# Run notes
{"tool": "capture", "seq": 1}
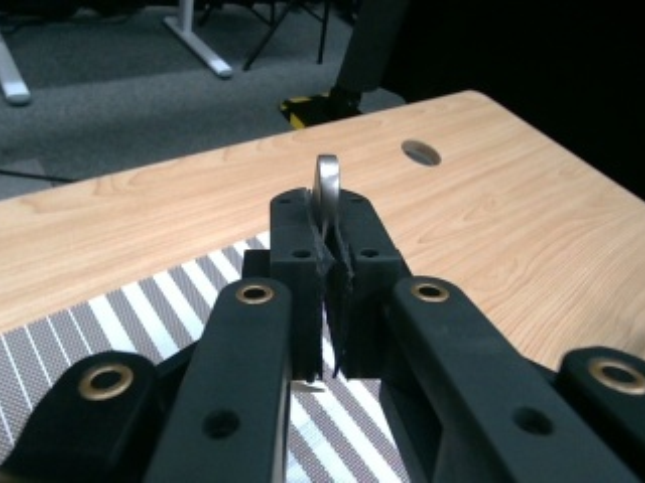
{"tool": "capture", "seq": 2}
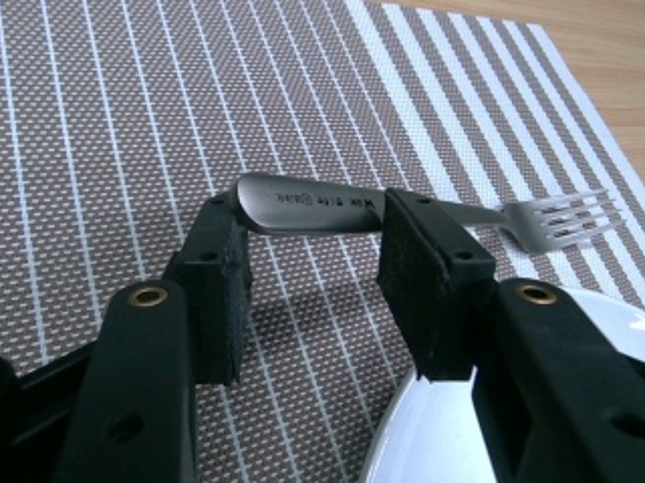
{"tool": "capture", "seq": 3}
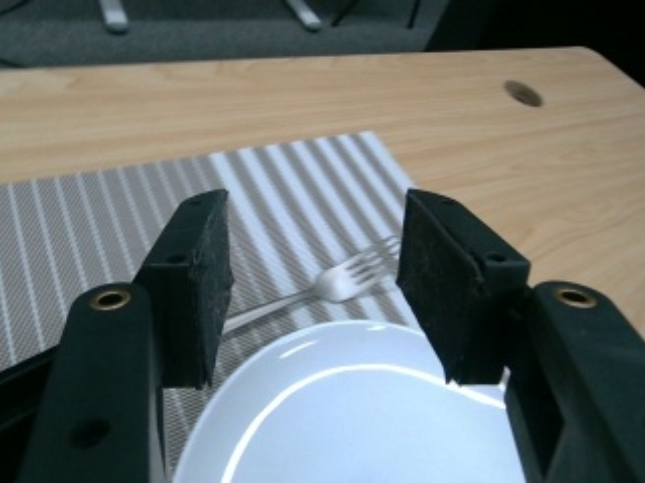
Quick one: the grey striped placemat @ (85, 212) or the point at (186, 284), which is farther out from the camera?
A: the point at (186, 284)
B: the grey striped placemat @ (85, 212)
B: the grey striped placemat @ (85, 212)
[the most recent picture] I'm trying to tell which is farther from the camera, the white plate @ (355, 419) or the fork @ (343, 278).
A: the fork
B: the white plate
A: the fork
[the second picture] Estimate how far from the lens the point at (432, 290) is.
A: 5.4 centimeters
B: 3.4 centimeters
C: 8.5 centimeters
C: 8.5 centimeters
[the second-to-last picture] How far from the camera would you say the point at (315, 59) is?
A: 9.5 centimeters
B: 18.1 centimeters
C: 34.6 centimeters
B: 18.1 centimeters
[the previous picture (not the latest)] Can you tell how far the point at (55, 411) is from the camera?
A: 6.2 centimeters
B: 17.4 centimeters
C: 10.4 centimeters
A: 6.2 centimeters
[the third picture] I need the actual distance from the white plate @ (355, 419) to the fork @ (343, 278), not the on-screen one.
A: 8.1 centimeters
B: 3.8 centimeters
A: 8.1 centimeters
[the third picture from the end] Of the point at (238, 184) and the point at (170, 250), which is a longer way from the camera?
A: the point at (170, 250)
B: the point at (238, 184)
B: the point at (238, 184)
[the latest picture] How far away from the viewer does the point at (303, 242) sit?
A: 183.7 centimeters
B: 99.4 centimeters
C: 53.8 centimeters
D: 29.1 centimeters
D: 29.1 centimeters
